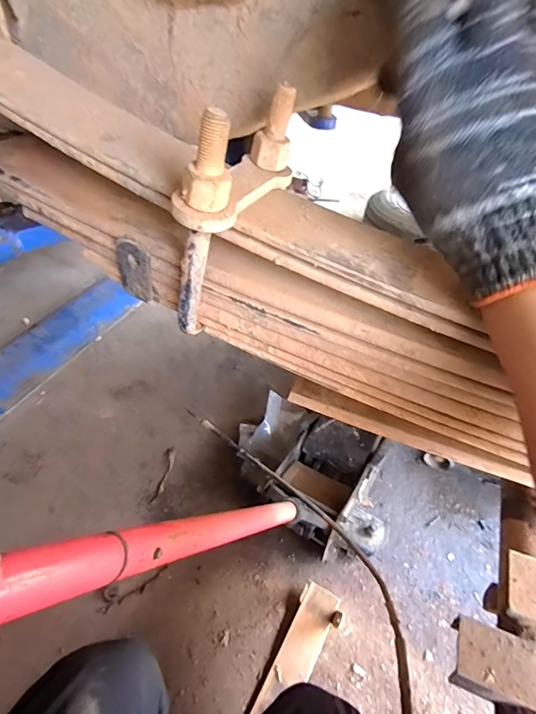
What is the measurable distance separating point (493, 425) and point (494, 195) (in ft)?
0.447

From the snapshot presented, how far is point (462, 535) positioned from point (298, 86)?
985 mm

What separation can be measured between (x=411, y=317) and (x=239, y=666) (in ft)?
2.493

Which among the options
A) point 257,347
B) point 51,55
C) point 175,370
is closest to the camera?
point 257,347

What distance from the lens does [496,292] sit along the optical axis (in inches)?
7.21

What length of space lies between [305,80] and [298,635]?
0.841m

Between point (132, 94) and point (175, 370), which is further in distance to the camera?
point (175, 370)

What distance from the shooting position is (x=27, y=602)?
0.220m

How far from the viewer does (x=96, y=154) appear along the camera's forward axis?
0.247m

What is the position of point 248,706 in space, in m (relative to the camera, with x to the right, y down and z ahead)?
(-0.033, 0.581, 0.668)

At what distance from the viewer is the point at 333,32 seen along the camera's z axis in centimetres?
24.2

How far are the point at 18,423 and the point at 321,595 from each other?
2.824ft

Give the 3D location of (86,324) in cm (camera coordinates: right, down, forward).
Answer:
(-59.9, -10.7, 133.0)

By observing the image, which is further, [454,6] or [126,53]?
[126,53]

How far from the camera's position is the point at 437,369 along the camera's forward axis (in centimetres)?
24.0

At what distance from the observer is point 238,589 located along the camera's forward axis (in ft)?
2.643

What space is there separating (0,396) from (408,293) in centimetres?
120.5

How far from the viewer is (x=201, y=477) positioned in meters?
1.009

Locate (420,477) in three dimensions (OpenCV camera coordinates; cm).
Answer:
(39.5, 31.2, 103.8)

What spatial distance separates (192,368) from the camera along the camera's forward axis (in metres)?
1.274

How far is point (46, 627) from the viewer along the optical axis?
0.730 metres

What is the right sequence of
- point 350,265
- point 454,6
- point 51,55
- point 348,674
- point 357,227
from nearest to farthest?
point 454,6, point 350,265, point 357,227, point 51,55, point 348,674

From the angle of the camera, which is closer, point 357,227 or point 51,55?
point 357,227
